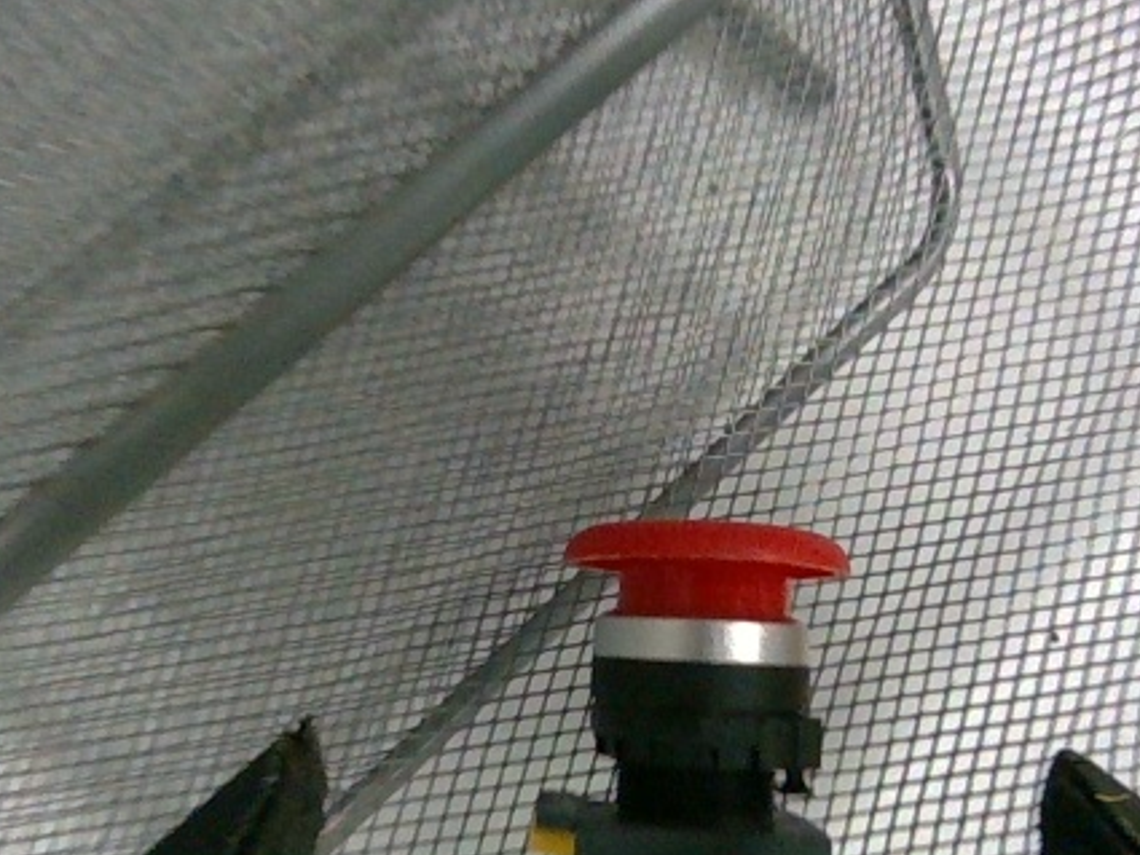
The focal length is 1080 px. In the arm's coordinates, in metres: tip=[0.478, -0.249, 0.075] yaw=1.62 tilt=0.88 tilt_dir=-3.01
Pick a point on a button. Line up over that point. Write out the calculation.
Button: at (701, 773)
Going straight down, the gripper lands at: (658, 774)
Gap right in the picture: about 0.005 m
Gap up in the picture: about 0.000 m
Picture right, in the arm's axes = (cos(yaw), sin(yaw)) = (cos(1.62), sin(1.62)) = (-0.049, 0.999)
Picture up, in the arm's axes = (-sin(yaw), cos(yaw)) = (-0.999, -0.049)
Move = gap right * picture right + gap up * picture up = 0.005 * (-0.049, 0.999) + 0.000 * (-0.999, -0.049) = (0.000, 0.005) m
Goal = tip + move = (0.478, -0.249) + (0.000, 0.005) = (0.478, -0.244) m
Length of the move = sqrt(0.000^2 + 0.005^2) = 0.005 m
Lined up already (within 0.02 m)? 0.005 < 0.02, so yes
